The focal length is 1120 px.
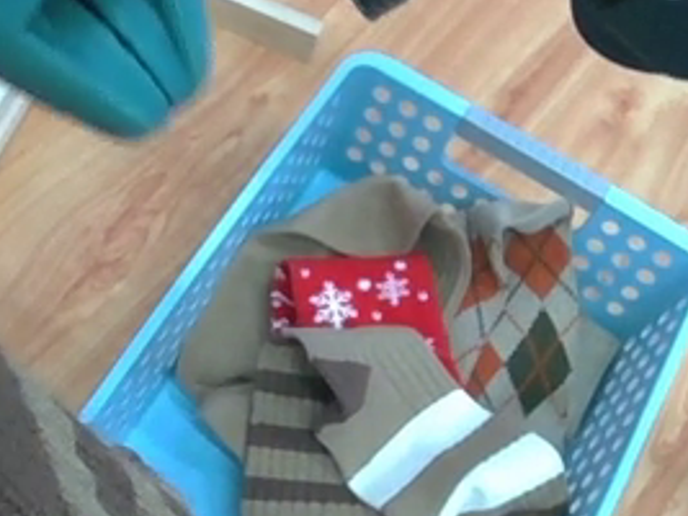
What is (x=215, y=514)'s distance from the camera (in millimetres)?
514

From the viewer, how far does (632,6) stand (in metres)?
0.237

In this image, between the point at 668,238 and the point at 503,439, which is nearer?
the point at 503,439

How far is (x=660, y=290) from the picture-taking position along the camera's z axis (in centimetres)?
58.6

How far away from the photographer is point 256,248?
54.8 centimetres

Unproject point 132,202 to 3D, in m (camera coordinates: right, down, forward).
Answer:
(-0.115, -0.029, 0.600)

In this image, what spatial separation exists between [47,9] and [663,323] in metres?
0.521

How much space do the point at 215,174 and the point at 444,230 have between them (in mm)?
141

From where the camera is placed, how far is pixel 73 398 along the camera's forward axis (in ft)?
1.746

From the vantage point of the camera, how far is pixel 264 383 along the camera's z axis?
0.511 m

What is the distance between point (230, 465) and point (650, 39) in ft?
1.112

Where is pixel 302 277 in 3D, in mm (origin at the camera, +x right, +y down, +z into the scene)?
(-21, 10, 533)

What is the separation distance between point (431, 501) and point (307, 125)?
0.191m

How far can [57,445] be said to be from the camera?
9.5cm

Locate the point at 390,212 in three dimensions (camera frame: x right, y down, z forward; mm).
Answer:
(21, -21, 559)

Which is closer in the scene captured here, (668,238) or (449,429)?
(449,429)

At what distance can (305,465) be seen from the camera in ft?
1.651

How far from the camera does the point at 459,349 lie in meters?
0.560

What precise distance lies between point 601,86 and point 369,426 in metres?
0.325

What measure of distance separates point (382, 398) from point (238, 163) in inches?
7.18
